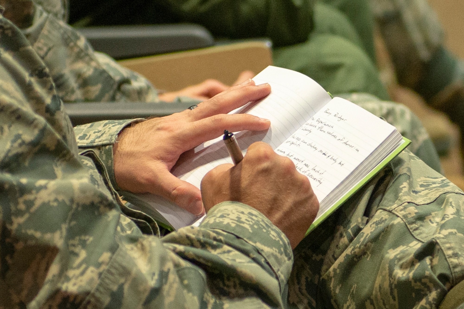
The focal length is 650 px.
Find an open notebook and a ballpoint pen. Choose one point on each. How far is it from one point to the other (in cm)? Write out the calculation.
Open notebook: at (298, 138), depth ≈ 63.9 cm
Ballpoint pen: at (232, 147), depth ≈ 57.8 cm
Gap across the image ≈ 6.5 cm
Depth gap = 63.9 − 57.8 = 6.1 cm
Distance = √(gap across the image² + depth gap²) = √(6.5² + 6.1²) = 8.9 cm
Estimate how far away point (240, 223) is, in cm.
54.1
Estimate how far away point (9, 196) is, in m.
0.48
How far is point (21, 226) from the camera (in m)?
0.48
